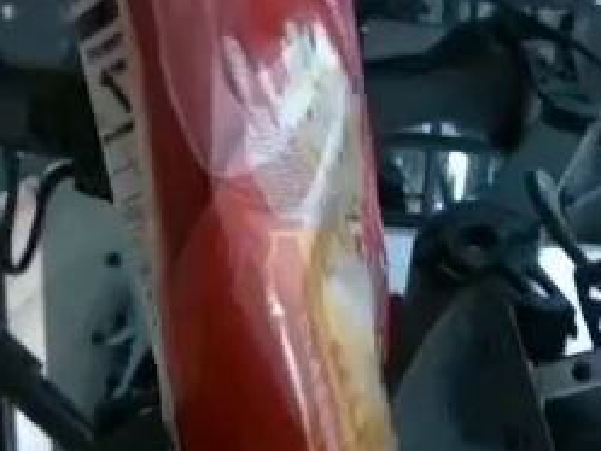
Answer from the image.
Please report the distance between the lens and the point at (271, 387). (in inches) Round it. Reply in plain English.
Roughly 3 inches.
does the point at (537, 321) sit further than 20 inches away from the lens
no
Checking: how far is the point at (271, 387) from the point at (230, 88)? (in inches) Round it. Reply in plain English.
Looks like 1 inch.
Find the distance between the point at (356, 336) and the camera. (in inches) Round it. Reply in plain English.
3 inches or so.
